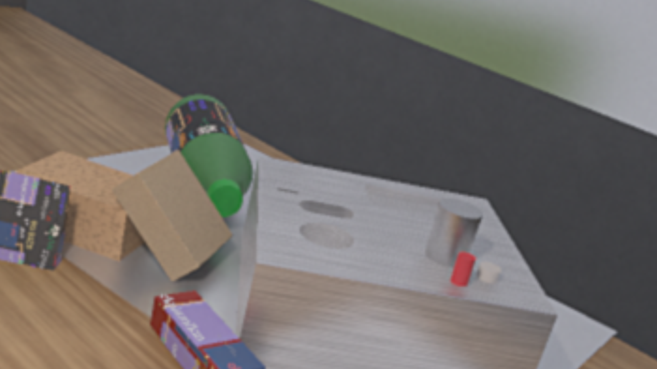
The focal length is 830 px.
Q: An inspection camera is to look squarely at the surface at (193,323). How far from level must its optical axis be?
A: 89 deg
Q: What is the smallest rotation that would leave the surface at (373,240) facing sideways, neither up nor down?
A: 90 deg
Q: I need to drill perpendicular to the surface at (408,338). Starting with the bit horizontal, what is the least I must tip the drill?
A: 0 deg
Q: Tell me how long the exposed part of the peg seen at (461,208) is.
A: 0.040m
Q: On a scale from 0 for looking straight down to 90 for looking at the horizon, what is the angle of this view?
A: 69 deg
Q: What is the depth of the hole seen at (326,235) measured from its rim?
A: 0.009m
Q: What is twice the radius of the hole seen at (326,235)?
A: 0.040m
